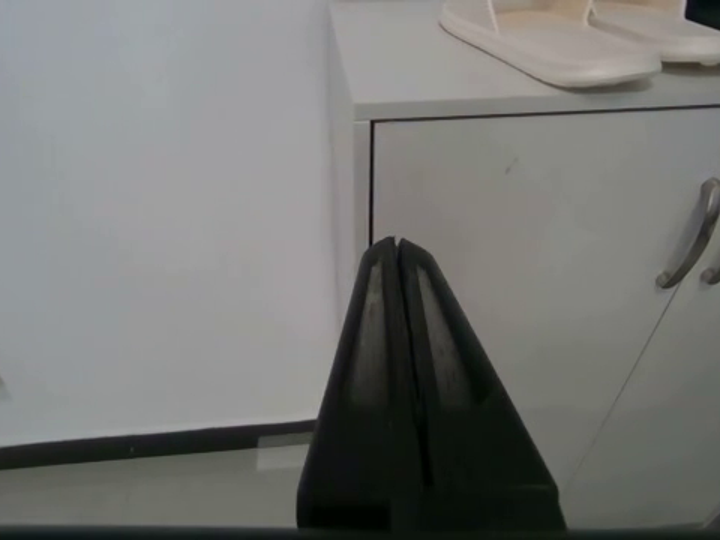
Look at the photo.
direct distance the point at (537, 299)–the point at (600, 192) (centimeters)	9
depth reading for the point at (51, 198) (centimeters)	56
the point at (600, 192)-to-point at (39, 273) depth gap (centimeters)	30
